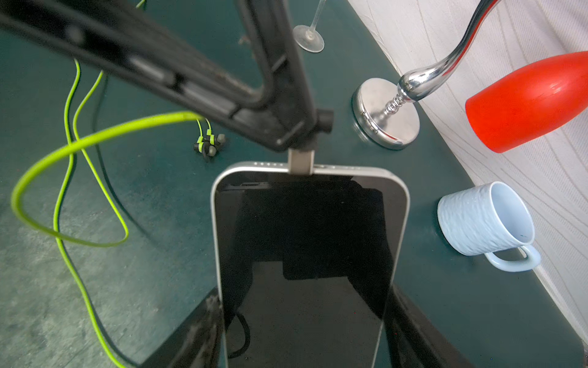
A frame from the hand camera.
Q: Need the closer of pixel (x=73, y=189) and pixel (x=476, y=211) to the camera.
A: Pretty sure it's pixel (x=73, y=189).
Q: How much larger is the depth of pixel (x=536, y=261) than that of pixel (x=326, y=235)?
A: Estimated 20.5cm.
Q: Is pixel (x=179, y=212) more in the foreground than pixel (x=491, y=70)? Return a boolean.
A: true
Q: distance pixel (x=536, y=261) and pixel (x=73, y=189)
A: Just about 59.2cm.
Q: Tell me the distance from the camera to pixel (x=428, y=136).
A: About 48.2cm.
Q: Checking: how far is pixel (x=476, y=211) from pixel (x=491, y=70)?
A: Around 29.6cm, point to point.
Q: Measure the straight-line distance from pixel (x=428, y=136) to pixel (x=179, y=212).
A: Looks like 52.1cm.
